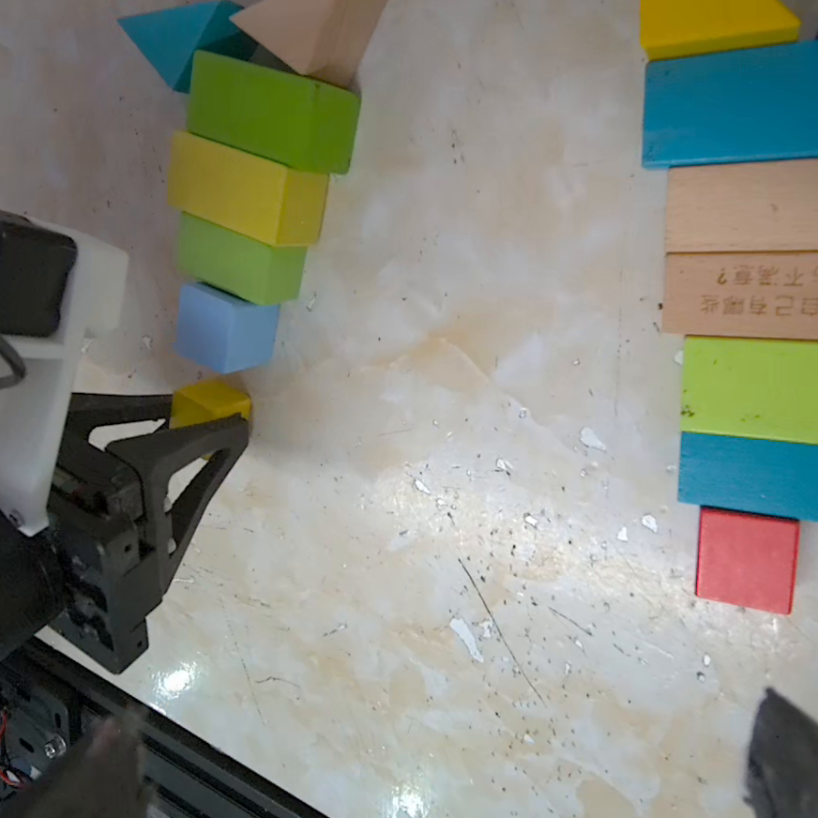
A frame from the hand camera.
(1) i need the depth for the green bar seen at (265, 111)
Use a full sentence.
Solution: The green bar seen at (265, 111) lies at roughly 0.240 m from the camera.
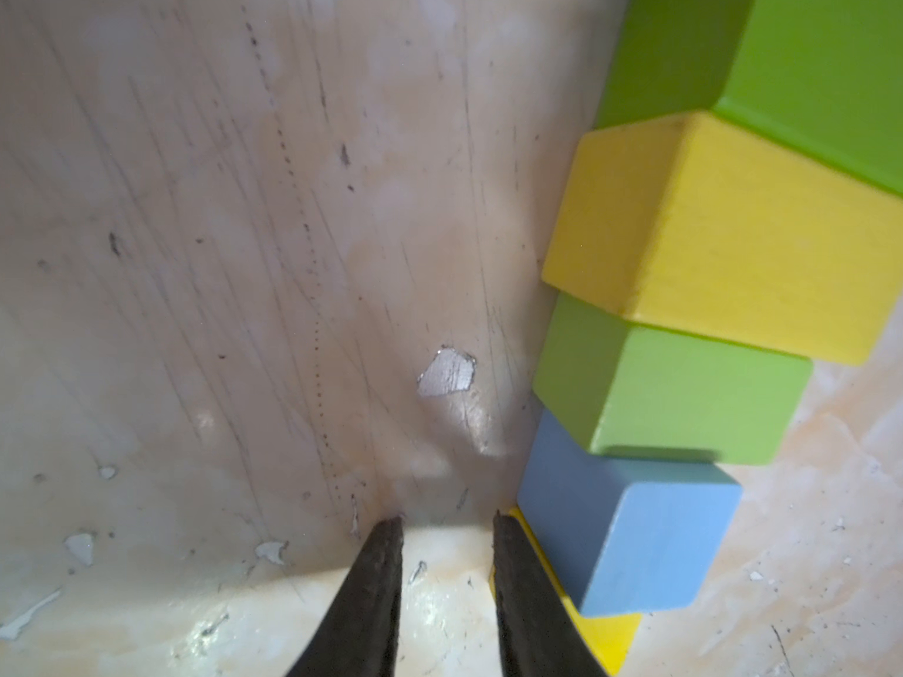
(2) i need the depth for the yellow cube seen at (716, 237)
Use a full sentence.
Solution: The yellow cube seen at (716, 237) lies at roughly 0.061 m from the camera.
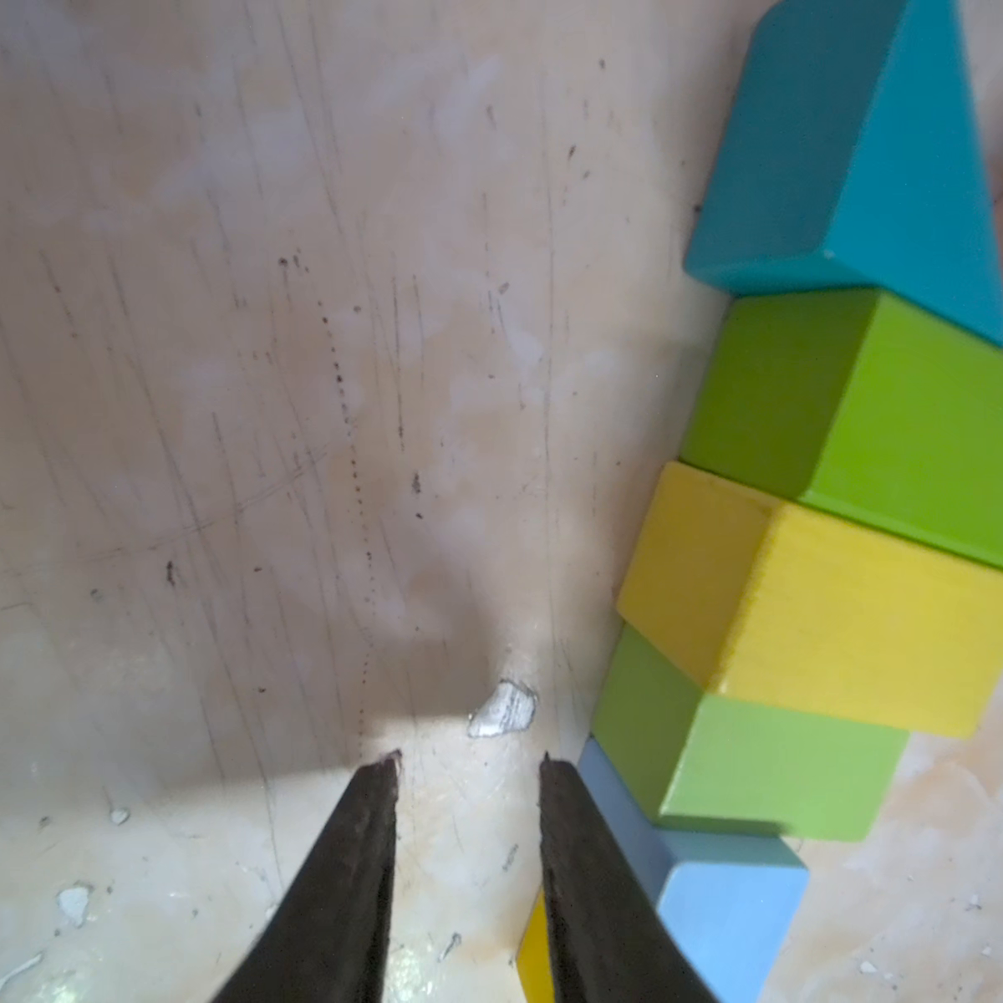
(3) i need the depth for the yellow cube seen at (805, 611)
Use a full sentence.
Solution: The yellow cube seen at (805, 611) lies at roughly 0.083 m from the camera.
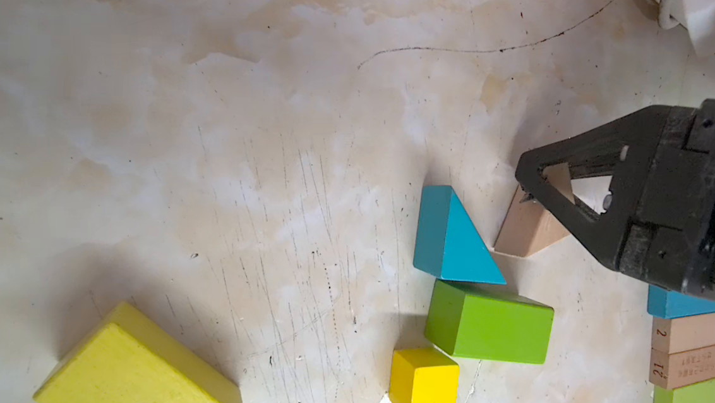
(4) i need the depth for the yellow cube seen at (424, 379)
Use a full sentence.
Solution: The yellow cube seen at (424, 379) lies at roughly 0.198 m from the camera.
